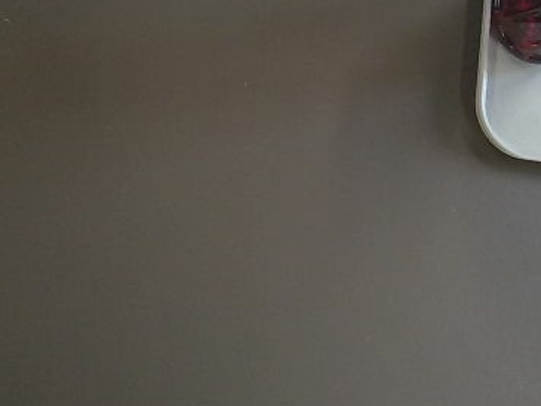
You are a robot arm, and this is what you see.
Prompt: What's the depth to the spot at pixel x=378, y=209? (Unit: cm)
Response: 40.7 cm

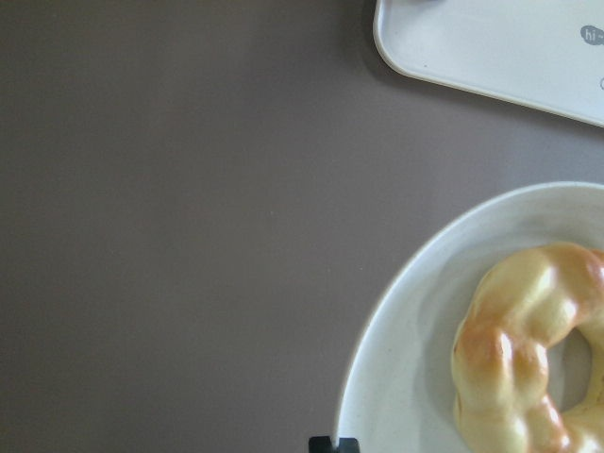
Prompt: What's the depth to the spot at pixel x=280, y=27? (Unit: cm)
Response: 31.4 cm

